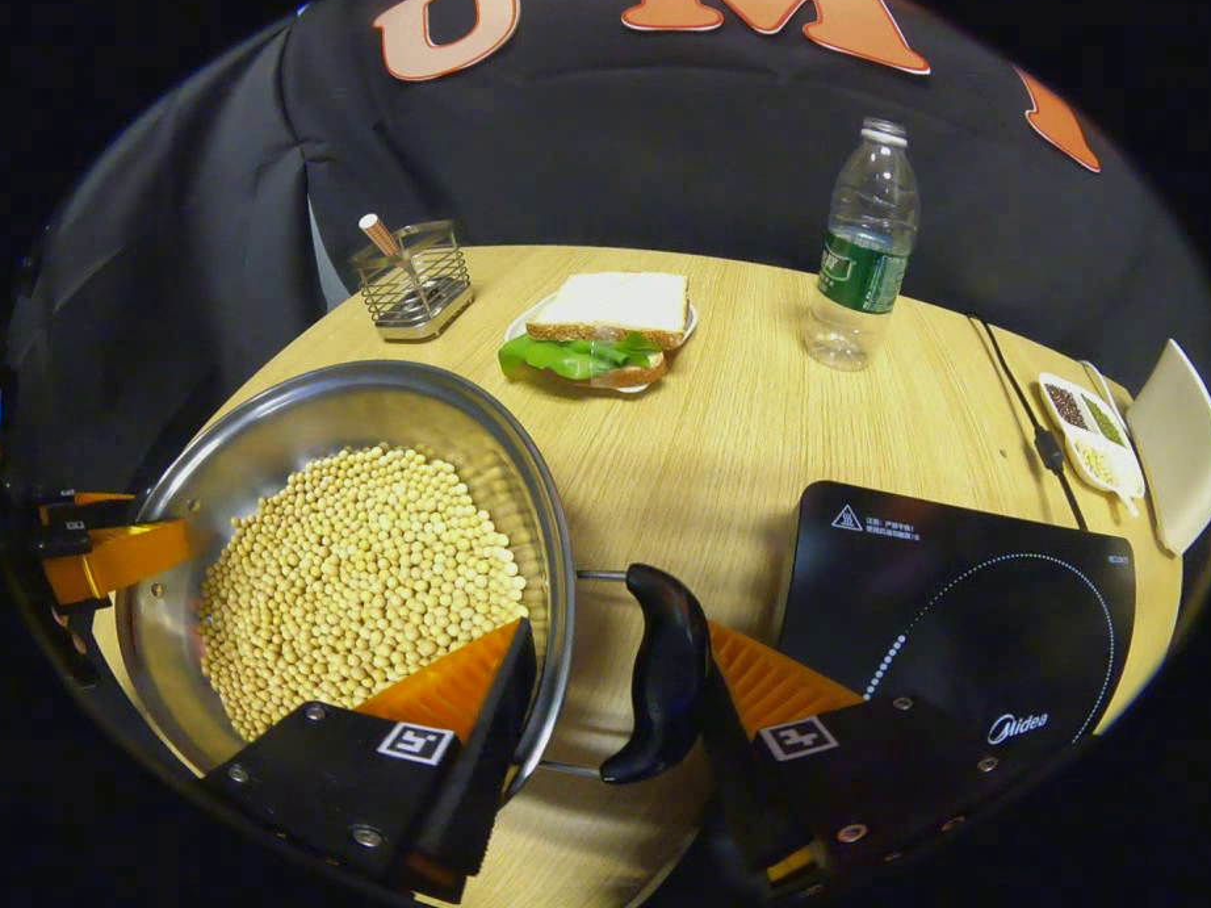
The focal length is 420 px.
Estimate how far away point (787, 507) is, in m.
0.208
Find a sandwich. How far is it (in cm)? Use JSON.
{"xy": [607, 331], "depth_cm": 25.6}
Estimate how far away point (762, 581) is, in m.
0.181
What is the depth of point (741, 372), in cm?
28.8
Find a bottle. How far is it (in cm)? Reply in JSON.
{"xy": [876, 196], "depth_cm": 17.4}
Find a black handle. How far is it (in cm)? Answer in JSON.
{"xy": [671, 662], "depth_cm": 9.7}
